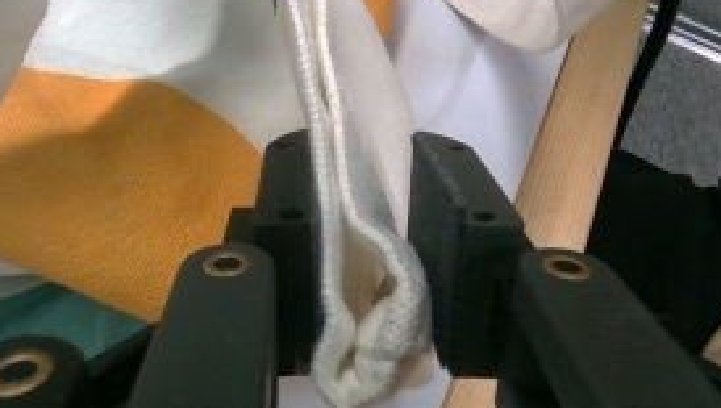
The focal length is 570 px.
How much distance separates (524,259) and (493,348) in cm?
1.7

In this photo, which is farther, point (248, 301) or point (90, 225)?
point (90, 225)

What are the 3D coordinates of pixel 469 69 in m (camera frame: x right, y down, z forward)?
(0.040, -0.050, 0.214)

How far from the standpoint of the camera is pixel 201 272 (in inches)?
2.92

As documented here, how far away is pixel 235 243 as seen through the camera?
80 mm

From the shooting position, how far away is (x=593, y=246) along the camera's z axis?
0.977ft

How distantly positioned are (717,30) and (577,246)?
129.3 cm

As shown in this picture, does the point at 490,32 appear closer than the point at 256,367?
No

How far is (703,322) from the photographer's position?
0.938 ft

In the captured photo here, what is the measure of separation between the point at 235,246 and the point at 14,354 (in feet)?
0.099

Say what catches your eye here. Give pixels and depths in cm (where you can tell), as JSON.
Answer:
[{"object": "white mat", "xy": [467, 77], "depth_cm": 21.2}, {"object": "cream tote bag", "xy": [96, 77]}]

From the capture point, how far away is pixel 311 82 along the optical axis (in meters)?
0.099

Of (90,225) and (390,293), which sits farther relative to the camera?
(90,225)

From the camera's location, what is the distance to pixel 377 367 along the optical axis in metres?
0.088

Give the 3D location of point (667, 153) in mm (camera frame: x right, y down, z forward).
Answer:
(546, -90, 1050)

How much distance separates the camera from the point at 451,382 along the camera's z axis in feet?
0.537

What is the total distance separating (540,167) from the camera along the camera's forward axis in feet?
0.672

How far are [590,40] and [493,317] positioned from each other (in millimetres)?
190
